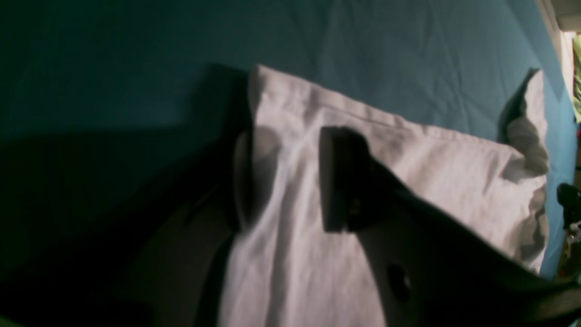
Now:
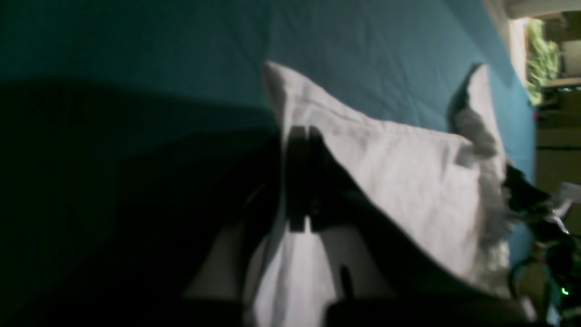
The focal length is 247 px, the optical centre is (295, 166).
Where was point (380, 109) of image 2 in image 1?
[430, 110]
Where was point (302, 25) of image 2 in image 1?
[362, 14]
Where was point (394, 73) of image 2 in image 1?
[449, 73]
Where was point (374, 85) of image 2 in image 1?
[427, 84]
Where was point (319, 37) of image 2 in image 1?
[378, 28]
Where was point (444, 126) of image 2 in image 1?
[495, 135]
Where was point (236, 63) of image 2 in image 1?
[293, 50]
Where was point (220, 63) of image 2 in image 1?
[277, 49]
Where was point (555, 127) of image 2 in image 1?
out of view
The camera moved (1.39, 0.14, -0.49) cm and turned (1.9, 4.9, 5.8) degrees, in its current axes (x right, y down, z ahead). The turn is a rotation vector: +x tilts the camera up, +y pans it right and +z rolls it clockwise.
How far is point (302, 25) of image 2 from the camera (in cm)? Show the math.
Match in image 1: (362, 14)
Lens distortion: small
With the camera's turn undone = (362, 14) rotated by (-1.9, -4.9, -5.8) degrees = (324, 23)
Disparity in x = 324 - 302 = 22 px
Pixels from centre = 324 - 295 = 29 px
Depth = (focal length · move right - pixels from centre · move ahead) / disparity = (247 · 1.39 - 29 · (-0.49)) / 22 = (343.33 - (-14.21)) / 22 = 357.54 / 22 = 16.3 cm
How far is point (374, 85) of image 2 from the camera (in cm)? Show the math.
Match in image 1: (427, 84)
Lens distortion: small
With the camera's turn undone = (427, 84) rotated by (-1.9, -4.9, -5.8) degrees = (392, 85)
Disparity in x = 392 - 374 = 18 px
Pixels from centre = 392 - 295 = 97 px
Depth = (focal length · move right - pixels from centre · move ahead) / disparity = (247 · 1.39 - 97 · (-0.49)) / 18 = (343.33 - (-47.53)) / 18 = 390.86 / 18 = 21.7 cm
